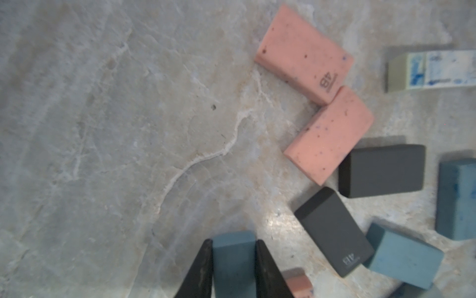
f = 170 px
If the black eraser at (377, 171) marks the destination, how far should the teal eraser at (405, 259) travel left/right, up/down and forward/back as the camera sees it? Use mm. Use signs: + is right and up and forward. -24, +49, -9
Which way in the image should the gripper move, vertically, to back off from the pink eraser at (321, 146)? Reply with up or down. down
With the teal eraser at (405, 259) as reference, answer right or left: where is the pink eraser at (321, 146) in the image? left
